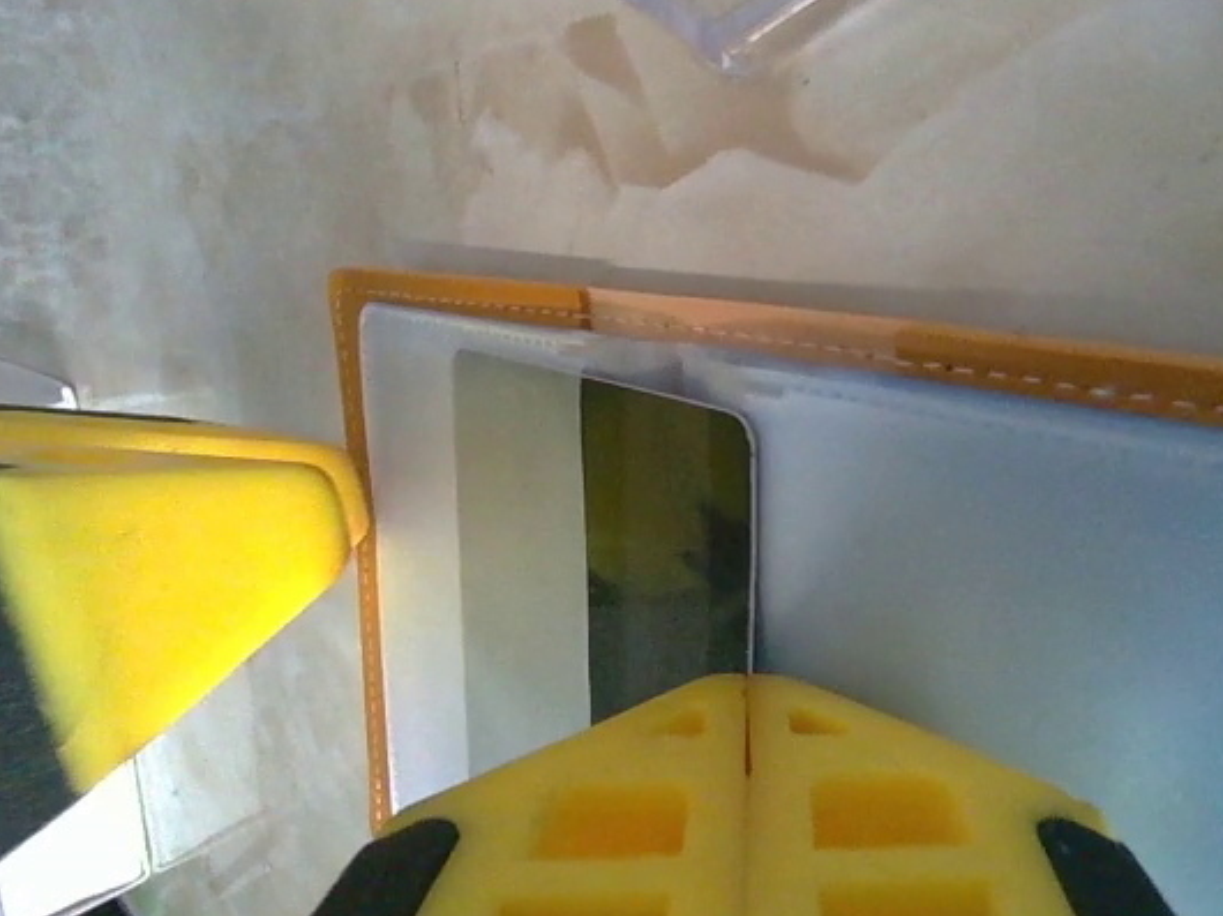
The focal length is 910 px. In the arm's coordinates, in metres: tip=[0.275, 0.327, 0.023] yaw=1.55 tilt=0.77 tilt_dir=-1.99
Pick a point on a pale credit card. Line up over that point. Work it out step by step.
Pale credit card: pixel (603, 557)
Spot straight below the gripper: (808, 683)
Gap right in the picture ≈ -0.025 m
Gap up in the picture ≈ 0.010 m
Picture right, in the arm's axes = (cos(yaw), sin(yaw)) = (cos(1.55), sin(1.55)) = (0.021, 1.000)
Picture up, in the arm's axes = (-sin(yaw), cos(yaw)) = (-1.000, 0.021)
Move = gap right × picture right + gap up × picture up = -0.025 × (0.021, 1.000) + 0.010 × (-1.000, 0.021) = (-0.011, -0.025) m
Goal = tip + move = (0.275, 0.327) + (-0.011, -0.025) = (0.264, 0.302) m
Distance to move = √((-0.011)² + (-0.025)²) = 0.027 m
Lined up before the move (within 0.02 m)? 0.027 ≥ 0.02, so no
